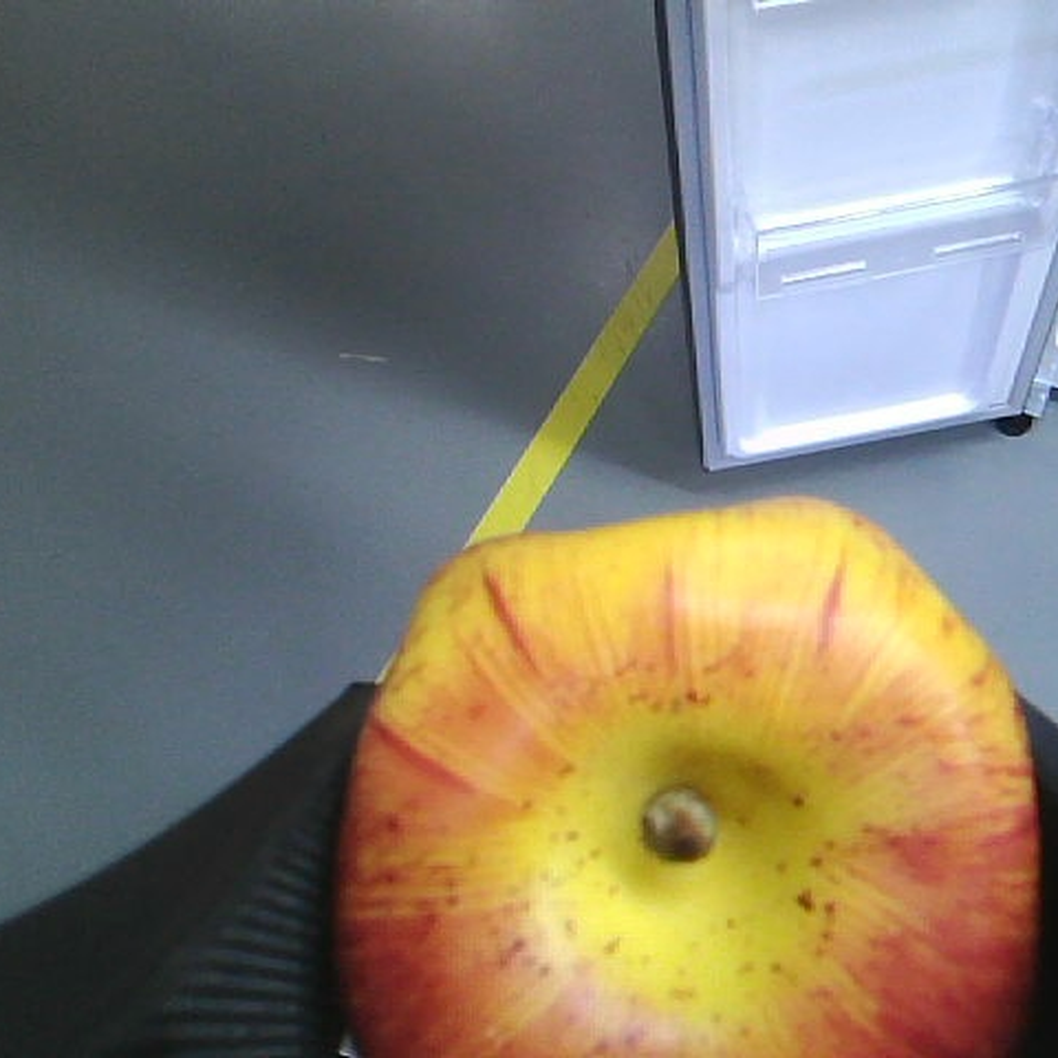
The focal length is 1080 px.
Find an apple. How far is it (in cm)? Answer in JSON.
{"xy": [695, 783], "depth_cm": 9.8}
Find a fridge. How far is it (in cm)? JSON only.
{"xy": [959, 210], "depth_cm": 95.2}
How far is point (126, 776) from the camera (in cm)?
117.8
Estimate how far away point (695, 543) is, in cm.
10.1
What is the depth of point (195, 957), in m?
0.073
